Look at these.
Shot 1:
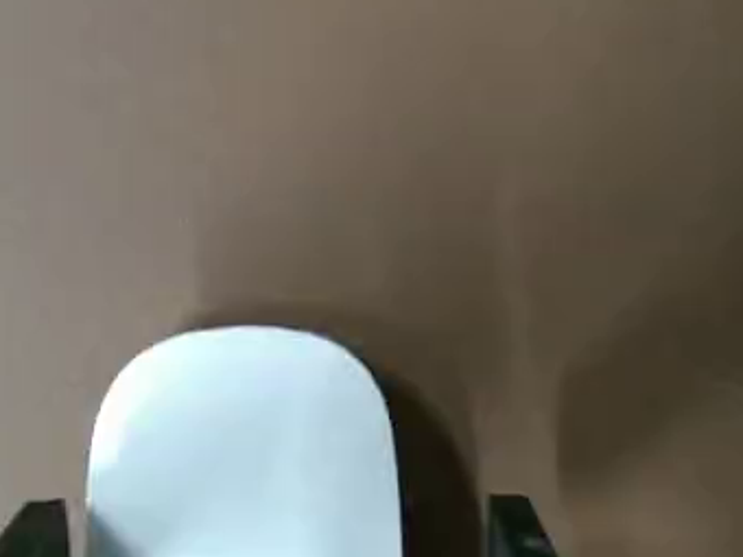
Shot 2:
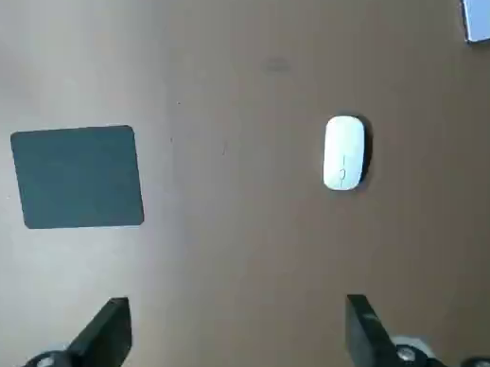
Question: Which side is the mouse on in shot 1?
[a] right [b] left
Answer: [b] left

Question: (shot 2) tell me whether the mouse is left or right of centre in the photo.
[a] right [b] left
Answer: [a] right

